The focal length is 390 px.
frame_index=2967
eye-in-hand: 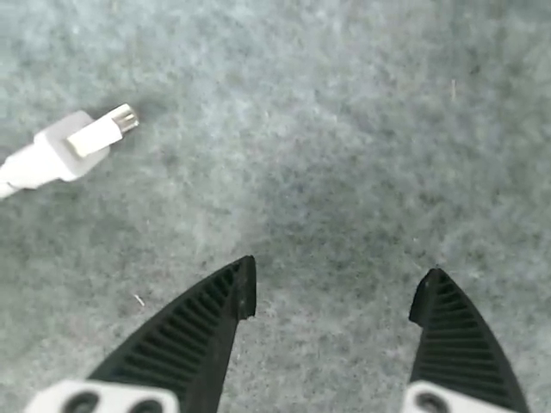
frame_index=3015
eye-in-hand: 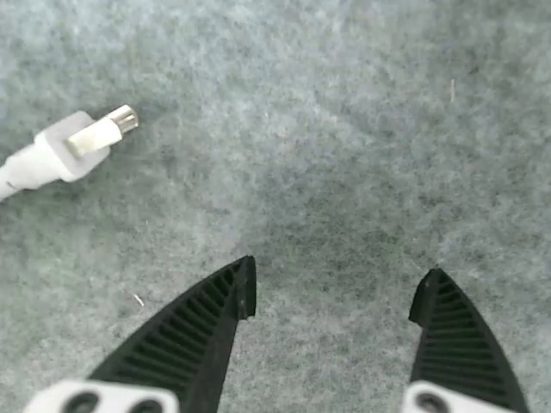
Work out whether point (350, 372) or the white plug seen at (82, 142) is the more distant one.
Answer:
point (350, 372)
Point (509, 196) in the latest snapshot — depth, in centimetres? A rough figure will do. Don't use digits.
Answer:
thirteen centimetres
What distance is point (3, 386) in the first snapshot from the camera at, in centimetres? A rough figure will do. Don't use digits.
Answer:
fourteen centimetres
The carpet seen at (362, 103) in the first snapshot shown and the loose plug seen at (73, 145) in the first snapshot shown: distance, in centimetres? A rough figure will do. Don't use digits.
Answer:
nine centimetres
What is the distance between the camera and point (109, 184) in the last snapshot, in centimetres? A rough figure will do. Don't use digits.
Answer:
twelve centimetres
